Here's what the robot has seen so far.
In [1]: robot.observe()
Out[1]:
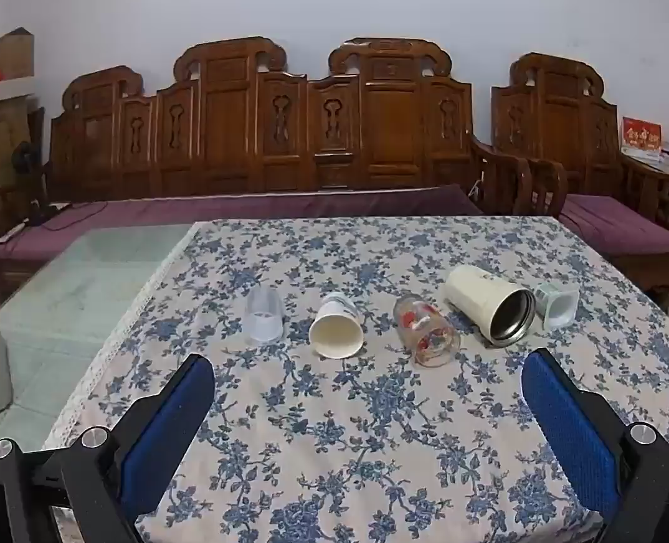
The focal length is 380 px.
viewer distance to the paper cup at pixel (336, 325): 50.3 cm
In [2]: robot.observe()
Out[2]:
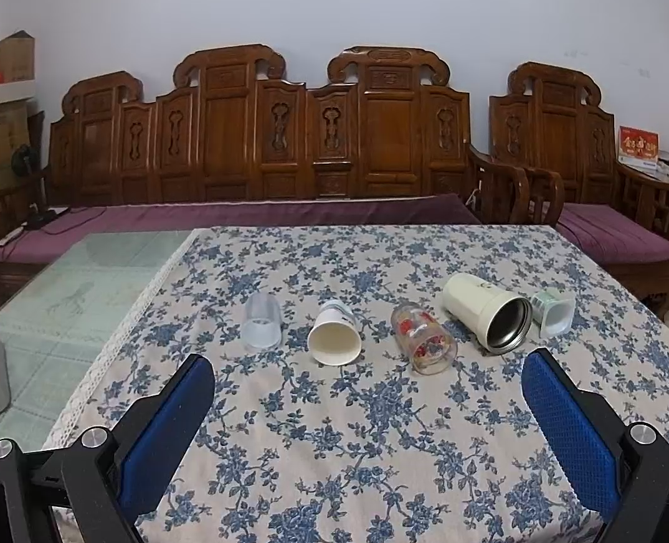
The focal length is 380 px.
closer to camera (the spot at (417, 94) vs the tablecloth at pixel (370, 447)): The tablecloth at pixel (370, 447)
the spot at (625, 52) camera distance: 129.9 cm
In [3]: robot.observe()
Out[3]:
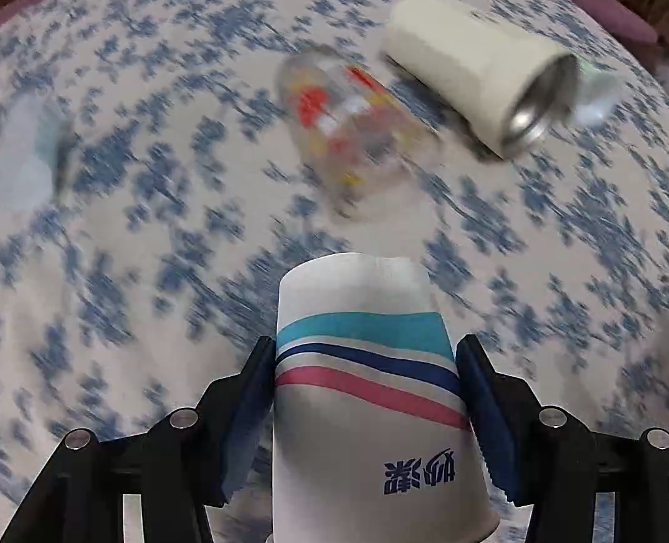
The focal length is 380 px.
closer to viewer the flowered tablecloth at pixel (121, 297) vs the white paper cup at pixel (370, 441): The white paper cup
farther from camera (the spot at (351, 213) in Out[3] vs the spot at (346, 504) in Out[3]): The spot at (351, 213) in Out[3]
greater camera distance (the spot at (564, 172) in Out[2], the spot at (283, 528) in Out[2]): The spot at (564, 172) in Out[2]
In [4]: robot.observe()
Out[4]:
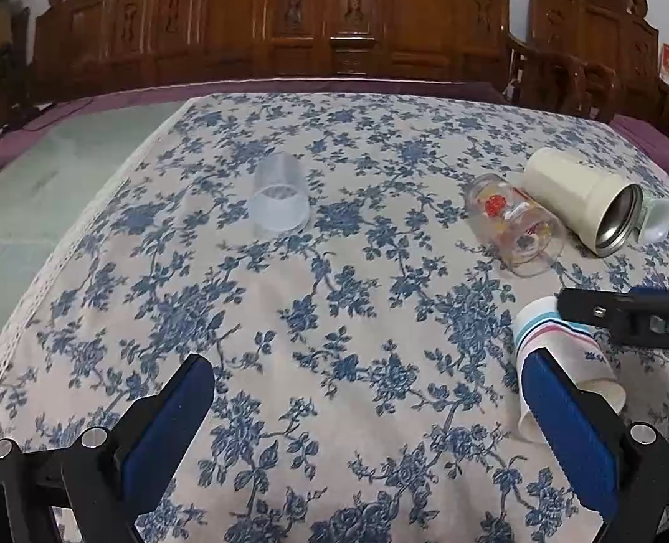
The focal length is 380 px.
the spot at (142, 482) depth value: 7.0 cm
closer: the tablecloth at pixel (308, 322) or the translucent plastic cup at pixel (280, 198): The tablecloth
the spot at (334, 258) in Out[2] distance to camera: 82.3 cm
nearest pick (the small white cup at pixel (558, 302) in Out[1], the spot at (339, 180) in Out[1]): The small white cup at pixel (558, 302) in Out[1]
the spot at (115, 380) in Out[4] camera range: 24.4 cm
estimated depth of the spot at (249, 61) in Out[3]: 28.3 cm
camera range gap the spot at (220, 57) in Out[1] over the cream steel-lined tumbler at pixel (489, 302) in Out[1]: 94.0 cm
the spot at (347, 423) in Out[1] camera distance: 41.5 cm
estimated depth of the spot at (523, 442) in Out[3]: 6.8 cm
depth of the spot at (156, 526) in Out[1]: 28.6 cm
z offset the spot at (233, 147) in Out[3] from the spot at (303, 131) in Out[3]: 3.6 cm
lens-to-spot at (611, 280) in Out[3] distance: 20.9 cm
